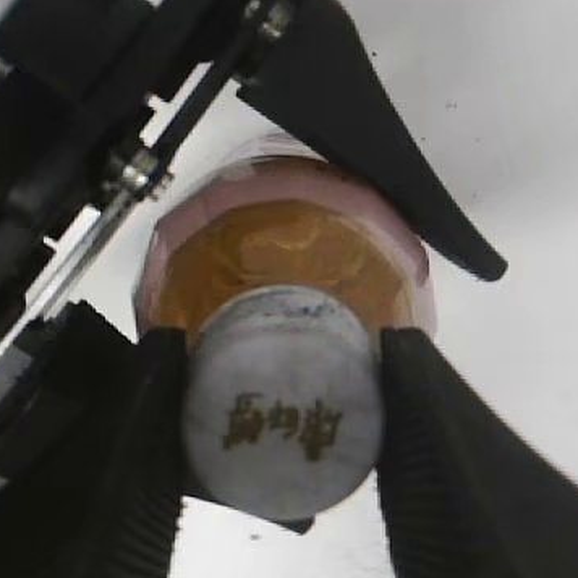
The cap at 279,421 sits 0.016m from the gripper's fingertips.
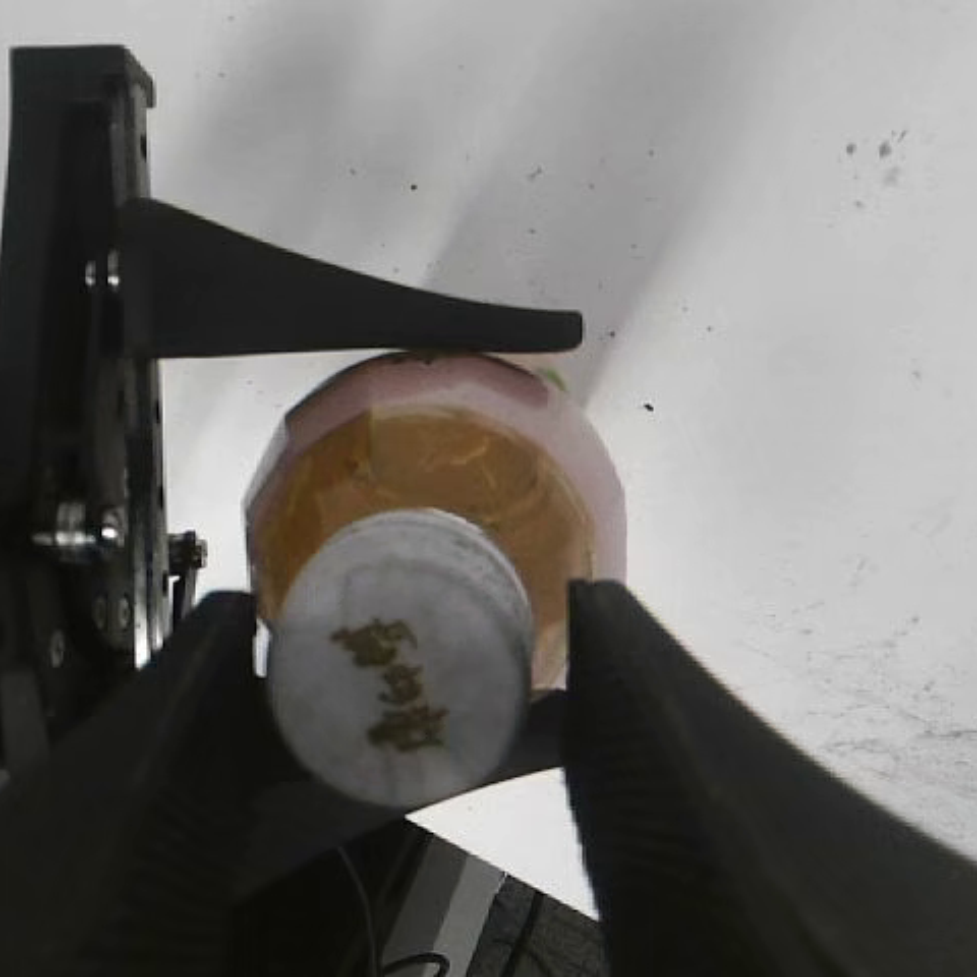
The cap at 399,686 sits 0.013m from the gripper's fingertips.
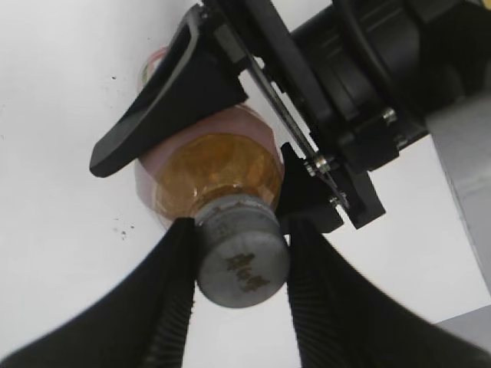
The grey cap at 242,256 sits 0.016m from the gripper's fingertips.
